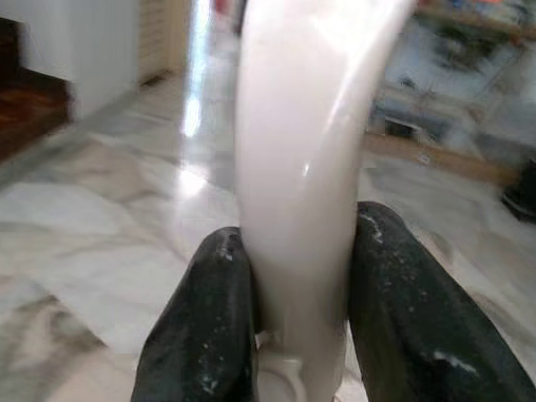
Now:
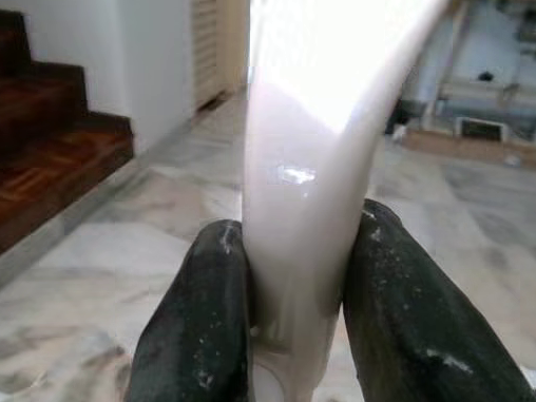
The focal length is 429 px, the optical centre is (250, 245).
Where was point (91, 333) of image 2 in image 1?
[24, 283]
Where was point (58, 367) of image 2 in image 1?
out of view
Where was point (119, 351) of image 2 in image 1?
[53, 300]
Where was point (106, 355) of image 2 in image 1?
[39, 302]
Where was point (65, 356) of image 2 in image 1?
out of view
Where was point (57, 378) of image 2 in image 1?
out of view
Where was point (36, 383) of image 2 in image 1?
out of view
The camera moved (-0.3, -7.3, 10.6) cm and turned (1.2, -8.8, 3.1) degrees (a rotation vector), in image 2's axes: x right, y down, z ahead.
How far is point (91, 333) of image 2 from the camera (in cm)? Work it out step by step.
Same point in image 1: (24, 283)
Lens distortion: small
With the camera's turn undone = (24, 283) rotated by (-1.2, 8.8, -3.1) degrees = (104, 299)
Parallax in y = 299 − 333 = -34 px
Pixels from centre = 299 − 245 = 54 px
Depth = (focal length × move down − pixels from centre × move ahead) / parallax = (429 × (-7.3) − 54 × 10.6) / (-34) = (-3131.7 − 572.4) / (-34) = -3704.1 / (-34) = 108.9 cm
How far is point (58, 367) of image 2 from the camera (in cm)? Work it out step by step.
Same point in image 1: out of view, so can't triangulate
Depth ≈ 98.1 cm
